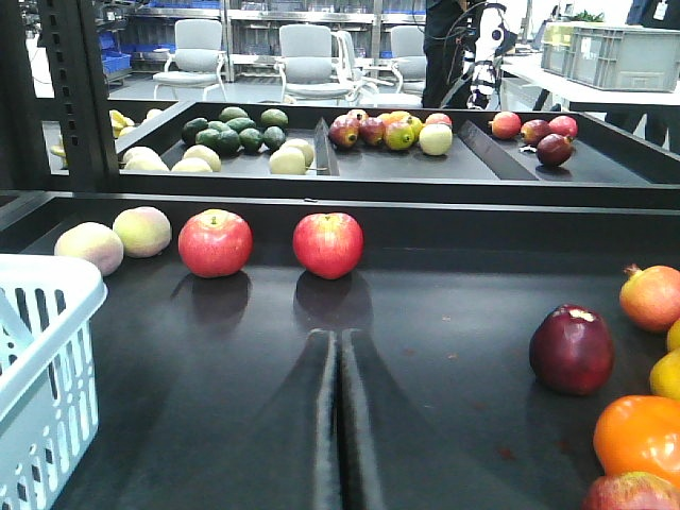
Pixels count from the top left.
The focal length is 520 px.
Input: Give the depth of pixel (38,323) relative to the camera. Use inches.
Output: approx. 17.7 inches
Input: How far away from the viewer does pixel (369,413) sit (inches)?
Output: approx. 3.2 inches
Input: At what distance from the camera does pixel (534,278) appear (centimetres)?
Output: approx. 76.1 centimetres
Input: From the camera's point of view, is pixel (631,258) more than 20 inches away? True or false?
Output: true
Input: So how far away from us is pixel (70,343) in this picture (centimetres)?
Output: approx. 38.5 centimetres
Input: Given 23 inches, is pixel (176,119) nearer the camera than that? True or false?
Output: false
